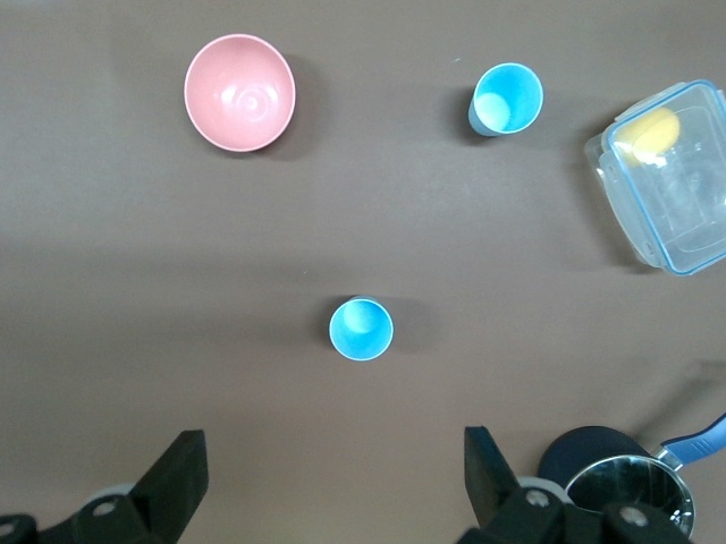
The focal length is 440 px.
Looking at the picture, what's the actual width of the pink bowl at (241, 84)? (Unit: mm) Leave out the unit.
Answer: 136
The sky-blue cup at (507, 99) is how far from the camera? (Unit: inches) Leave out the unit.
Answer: 22.0
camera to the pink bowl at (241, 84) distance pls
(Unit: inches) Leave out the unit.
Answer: 22.4
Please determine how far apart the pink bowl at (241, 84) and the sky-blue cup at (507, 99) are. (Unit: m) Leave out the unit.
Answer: 0.344
